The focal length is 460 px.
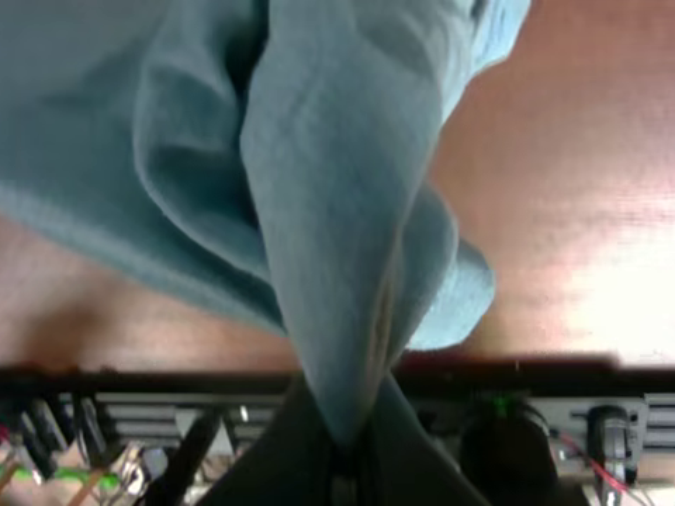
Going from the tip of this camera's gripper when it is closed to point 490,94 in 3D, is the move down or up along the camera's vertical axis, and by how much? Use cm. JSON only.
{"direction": "up", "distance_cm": 13.1}

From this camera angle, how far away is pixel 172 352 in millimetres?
404

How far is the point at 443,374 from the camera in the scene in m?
0.365

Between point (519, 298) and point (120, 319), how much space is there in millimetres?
329

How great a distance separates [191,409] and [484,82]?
25.6 centimetres

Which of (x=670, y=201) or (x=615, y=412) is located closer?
(x=670, y=201)

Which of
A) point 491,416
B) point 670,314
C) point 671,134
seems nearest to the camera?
point 491,416

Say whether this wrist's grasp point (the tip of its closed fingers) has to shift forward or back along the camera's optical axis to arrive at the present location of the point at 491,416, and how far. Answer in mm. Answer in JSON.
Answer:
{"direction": "back", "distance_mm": 24}

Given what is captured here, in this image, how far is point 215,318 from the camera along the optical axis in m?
0.379

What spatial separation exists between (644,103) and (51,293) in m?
0.468

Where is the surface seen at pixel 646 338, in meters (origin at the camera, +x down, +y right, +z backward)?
(0.061, 0.222, -0.323)

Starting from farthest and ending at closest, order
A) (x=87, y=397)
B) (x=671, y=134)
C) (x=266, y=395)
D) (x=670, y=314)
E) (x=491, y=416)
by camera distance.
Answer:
(x=87, y=397) > (x=266, y=395) > (x=670, y=314) > (x=671, y=134) > (x=491, y=416)

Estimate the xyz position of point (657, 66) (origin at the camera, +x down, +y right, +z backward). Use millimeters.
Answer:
(-106, 182, -254)

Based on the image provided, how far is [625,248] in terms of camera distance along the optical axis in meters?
0.299

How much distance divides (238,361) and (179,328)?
5.8 centimetres

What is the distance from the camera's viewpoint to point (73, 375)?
17.25 inches

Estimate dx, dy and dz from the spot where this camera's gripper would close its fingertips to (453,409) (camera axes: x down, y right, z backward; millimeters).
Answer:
(88, 90, -259)

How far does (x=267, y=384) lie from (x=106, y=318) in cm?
15.3

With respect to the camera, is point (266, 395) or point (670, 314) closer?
point (670, 314)

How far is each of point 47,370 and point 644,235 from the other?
51.9cm

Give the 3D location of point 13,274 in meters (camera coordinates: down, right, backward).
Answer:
(0.019, -0.282, -0.398)

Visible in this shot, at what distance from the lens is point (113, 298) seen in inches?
15.35

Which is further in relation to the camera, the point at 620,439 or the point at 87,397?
the point at 87,397

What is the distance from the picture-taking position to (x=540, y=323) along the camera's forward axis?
1.091ft

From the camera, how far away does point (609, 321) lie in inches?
12.69

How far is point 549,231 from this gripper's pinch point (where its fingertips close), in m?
0.256

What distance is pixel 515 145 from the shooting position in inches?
11.20
